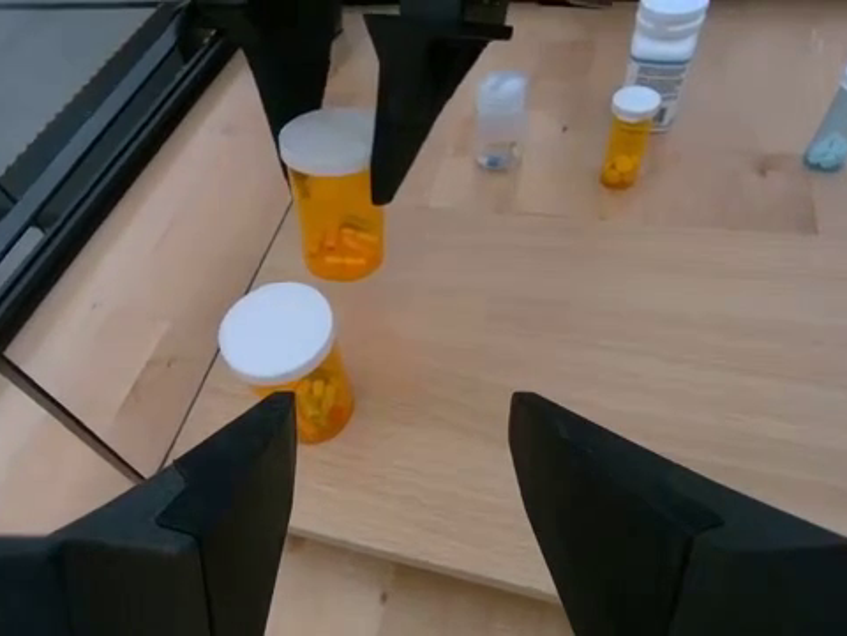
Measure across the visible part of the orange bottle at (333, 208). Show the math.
True size ≈ 7.9 cm
Edge pixels: (323, 108), (342, 282)
Size in pixels = √((342 - 323)² + (282 - 108)²) = 175 px
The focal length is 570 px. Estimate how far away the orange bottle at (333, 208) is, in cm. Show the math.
Depth = focal length · true size / size in pixels = 570 · 7.9 / 175 = 25.7 cm
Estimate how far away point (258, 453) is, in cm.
7.9
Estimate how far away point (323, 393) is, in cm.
24.1
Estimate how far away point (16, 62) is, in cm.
272.5
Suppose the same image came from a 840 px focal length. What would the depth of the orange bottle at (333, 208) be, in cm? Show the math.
Depth = focal length · true size / size in pixels = 840 · 7.9 / 175 = 37.9 cm
